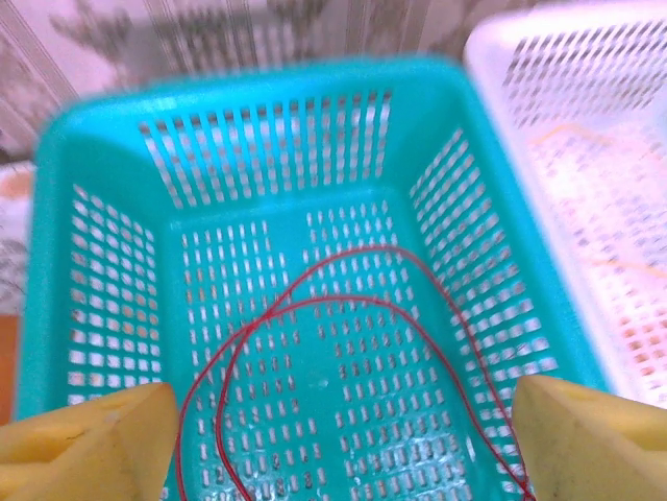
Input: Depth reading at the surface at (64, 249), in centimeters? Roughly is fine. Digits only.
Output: 21
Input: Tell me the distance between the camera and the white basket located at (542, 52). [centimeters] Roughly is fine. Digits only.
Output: 30
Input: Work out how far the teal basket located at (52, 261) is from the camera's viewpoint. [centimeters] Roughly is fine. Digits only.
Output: 20
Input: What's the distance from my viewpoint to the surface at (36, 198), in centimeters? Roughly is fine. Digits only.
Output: 21
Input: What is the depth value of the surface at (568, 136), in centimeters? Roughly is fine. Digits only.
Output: 37
